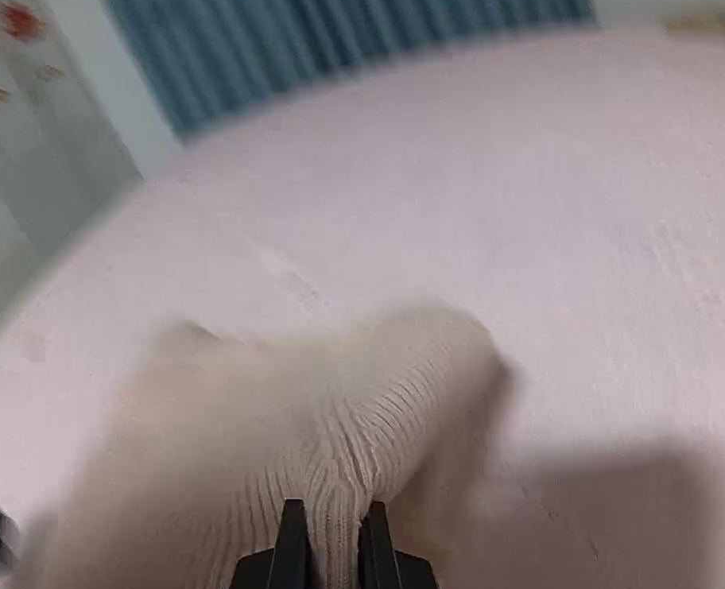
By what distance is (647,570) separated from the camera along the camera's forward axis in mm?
135

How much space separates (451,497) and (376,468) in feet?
0.166

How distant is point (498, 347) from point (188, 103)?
215.6 cm

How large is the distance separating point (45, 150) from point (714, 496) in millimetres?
2332

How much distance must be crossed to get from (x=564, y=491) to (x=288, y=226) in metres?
0.391

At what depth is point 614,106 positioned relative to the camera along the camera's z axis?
52.7 cm

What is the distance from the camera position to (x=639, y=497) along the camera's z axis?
0.160 meters

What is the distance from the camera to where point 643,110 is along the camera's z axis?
0.495 metres

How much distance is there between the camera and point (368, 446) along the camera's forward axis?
16.7 cm

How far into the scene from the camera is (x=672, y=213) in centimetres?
31.3

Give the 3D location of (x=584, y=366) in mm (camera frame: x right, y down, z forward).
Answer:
(113, 32, 229)

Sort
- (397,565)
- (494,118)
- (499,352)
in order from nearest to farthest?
1. (397,565)
2. (499,352)
3. (494,118)

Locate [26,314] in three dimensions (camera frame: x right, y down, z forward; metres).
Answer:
(-0.549, 0.007, 0.674)

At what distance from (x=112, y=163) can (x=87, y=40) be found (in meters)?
0.676

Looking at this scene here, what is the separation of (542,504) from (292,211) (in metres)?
0.424

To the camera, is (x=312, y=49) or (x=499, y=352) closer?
(x=499, y=352)

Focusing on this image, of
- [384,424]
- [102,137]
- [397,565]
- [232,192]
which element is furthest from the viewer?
[102,137]

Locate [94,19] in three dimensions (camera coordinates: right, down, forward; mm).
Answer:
(-1222, -1401, 1839)

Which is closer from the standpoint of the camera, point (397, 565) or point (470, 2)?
point (397, 565)

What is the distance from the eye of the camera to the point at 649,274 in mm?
267

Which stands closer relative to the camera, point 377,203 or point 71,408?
point 71,408

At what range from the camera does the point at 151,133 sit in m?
2.196

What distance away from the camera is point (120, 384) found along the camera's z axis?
0.365 metres
